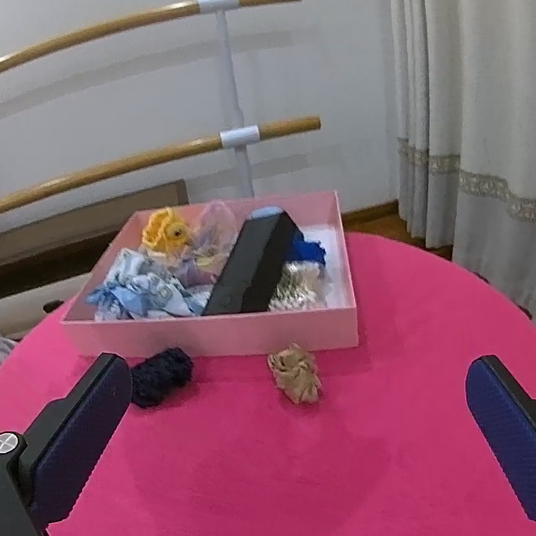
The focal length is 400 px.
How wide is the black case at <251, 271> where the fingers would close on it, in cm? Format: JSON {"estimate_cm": 5.8}
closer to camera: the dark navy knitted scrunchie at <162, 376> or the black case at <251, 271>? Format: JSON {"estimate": "dark navy knitted scrunchie"}
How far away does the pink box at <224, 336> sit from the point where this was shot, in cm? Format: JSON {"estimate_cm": 34.3}
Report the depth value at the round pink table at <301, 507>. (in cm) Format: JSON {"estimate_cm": 22.4}
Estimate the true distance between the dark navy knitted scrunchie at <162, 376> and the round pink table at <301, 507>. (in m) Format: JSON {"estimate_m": 0.160}
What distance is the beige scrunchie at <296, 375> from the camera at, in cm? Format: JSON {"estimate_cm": 30.2}
